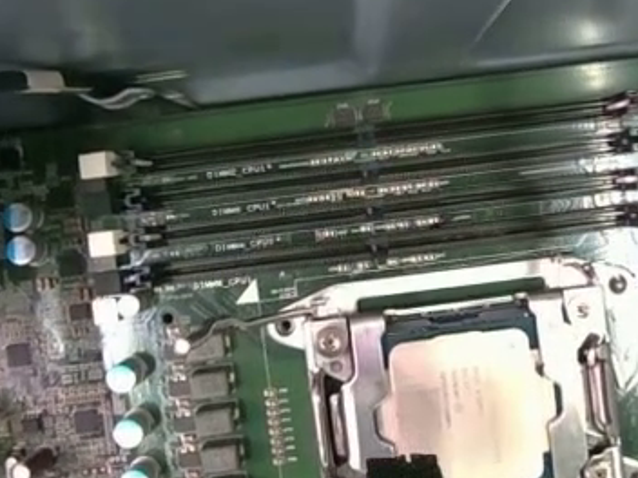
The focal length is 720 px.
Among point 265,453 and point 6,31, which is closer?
point 6,31

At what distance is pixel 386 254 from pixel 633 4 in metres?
0.09

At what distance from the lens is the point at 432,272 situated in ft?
0.65

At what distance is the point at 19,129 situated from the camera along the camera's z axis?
0.20m

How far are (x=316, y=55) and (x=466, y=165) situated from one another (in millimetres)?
56

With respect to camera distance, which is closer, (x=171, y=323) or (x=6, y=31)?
(x=6, y=31)

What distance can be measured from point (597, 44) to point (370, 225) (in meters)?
0.08

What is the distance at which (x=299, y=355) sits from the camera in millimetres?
203

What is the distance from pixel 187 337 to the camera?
0.20m

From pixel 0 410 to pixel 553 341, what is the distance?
6.08 inches

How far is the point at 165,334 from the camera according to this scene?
204 millimetres

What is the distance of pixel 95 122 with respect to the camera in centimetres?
20.1

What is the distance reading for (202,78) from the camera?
0.18 metres

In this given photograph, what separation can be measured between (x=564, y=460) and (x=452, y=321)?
4.9cm

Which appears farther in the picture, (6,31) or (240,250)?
(240,250)

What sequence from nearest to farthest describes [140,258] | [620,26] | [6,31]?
[6,31] → [620,26] → [140,258]

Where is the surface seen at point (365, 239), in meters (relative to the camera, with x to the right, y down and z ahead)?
(0.013, 0.000, 0.200)

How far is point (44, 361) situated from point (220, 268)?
5.6 cm

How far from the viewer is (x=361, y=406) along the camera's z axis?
196 millimetres

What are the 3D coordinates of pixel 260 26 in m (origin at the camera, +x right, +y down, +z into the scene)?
(-0.011, -0.041, 0.137)

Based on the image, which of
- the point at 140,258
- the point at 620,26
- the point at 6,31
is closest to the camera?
the point at 6,31

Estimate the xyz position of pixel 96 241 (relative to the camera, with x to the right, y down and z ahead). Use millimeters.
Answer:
(-56, 1, 186)

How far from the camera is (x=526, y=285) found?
197 mm
